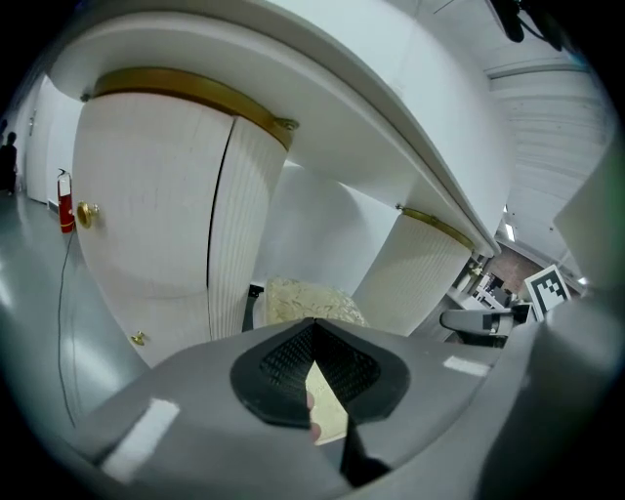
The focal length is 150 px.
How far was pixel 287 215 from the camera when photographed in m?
0.64

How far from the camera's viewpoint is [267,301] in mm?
294

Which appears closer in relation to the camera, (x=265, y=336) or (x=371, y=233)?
(x=265, y=336)

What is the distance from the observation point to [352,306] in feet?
1.26

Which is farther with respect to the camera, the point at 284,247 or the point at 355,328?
the point at 284,247

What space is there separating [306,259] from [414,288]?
1.630 ft

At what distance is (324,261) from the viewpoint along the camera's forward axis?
755mm

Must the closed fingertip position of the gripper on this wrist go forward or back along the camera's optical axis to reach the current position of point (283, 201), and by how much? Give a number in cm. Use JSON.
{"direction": "forward", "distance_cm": 49.9}

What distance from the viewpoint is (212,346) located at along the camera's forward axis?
0.205ft

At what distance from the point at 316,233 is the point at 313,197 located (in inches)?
6.59

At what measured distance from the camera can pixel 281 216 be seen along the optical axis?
63.4 centimetres

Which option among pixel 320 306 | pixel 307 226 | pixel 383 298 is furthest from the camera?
pixel 307 226

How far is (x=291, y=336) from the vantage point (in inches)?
3.23

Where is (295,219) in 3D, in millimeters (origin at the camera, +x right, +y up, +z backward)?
(-80, 129, -648)

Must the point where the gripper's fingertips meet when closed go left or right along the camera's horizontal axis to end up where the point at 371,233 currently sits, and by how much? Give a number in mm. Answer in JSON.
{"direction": "right", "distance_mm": 276}

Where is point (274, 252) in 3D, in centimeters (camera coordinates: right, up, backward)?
(-18.7, -2.2, -70.6)

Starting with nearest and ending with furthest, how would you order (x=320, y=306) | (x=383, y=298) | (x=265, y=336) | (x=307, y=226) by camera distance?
(x=265, y=336)
(x=320, y=306)
(x=383, y=298)
(x=307, y=226)

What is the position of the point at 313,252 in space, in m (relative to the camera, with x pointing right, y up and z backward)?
(0.004, -0.022, -0.729)

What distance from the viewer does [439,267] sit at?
0.34 m

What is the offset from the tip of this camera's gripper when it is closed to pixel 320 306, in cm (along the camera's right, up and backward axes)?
(1.0, -8.3, -22.0)

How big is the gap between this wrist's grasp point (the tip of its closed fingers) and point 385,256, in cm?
43.7

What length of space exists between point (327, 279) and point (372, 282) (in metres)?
0.33

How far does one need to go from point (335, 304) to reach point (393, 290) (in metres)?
0.21

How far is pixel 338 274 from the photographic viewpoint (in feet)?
2.59

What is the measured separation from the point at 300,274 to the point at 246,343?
0.71 meters

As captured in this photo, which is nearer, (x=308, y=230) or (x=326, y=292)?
(x=326, y=292)

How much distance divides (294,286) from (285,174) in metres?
0.45
